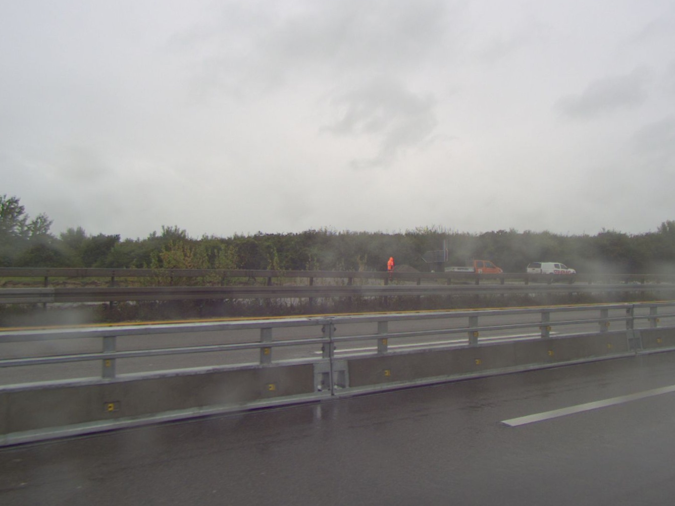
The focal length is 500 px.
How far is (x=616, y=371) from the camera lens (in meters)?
7.46

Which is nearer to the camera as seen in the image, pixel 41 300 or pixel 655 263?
pixel 655 263

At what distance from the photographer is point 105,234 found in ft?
231

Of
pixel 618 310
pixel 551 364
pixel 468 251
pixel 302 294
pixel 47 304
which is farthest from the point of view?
pixel 468 251

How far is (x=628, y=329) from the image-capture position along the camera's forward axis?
8637mm

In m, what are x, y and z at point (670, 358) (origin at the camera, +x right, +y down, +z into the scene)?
(5.72, 1.74, 8.74)

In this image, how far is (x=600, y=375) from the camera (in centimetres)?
923

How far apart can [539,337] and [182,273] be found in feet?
28.5

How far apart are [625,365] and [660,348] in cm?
136

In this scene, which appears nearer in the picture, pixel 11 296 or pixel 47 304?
pixel 11 296

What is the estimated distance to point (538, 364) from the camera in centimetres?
728

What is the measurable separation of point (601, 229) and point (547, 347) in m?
69.1

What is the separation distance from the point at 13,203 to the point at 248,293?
47.2m

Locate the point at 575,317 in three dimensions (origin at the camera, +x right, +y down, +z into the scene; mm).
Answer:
(3884, 1019, 8249)

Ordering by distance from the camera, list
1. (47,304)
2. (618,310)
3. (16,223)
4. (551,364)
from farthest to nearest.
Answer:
(16,223), (47,304), (618,310), (551,364)

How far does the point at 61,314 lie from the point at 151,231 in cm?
6116

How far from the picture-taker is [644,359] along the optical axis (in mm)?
7979

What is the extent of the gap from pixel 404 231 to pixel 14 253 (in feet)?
138

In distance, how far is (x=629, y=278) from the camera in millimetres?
8178

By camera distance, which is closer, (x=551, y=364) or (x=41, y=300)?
(x=551, y=364)

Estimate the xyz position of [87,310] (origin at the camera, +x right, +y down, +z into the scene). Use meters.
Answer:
(-5.80, 1.27, 11.32)

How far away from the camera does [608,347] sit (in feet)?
26.9

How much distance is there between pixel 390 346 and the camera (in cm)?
583
